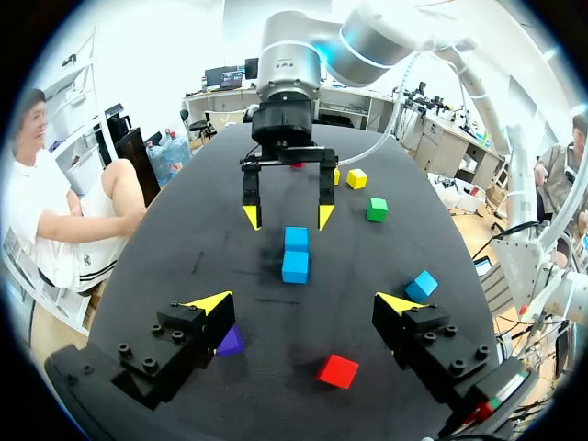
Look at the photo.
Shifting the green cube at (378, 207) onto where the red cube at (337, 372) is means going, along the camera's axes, 9.7 cm left, 17.3 cm down and 16.9 cm back.
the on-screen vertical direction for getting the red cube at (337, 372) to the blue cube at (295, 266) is up
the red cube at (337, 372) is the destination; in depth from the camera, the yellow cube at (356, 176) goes closer
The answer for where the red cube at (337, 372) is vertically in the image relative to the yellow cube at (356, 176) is down.
